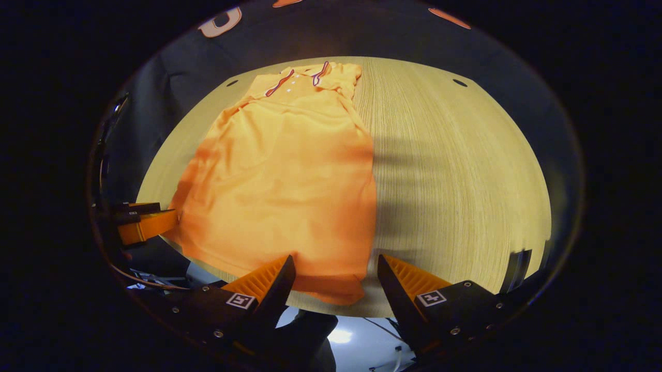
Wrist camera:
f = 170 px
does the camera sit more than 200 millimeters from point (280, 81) yes
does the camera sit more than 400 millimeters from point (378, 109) no
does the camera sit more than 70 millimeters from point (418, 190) yes
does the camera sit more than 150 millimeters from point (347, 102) yes
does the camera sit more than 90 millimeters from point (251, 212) yes
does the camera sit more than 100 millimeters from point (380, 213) yes
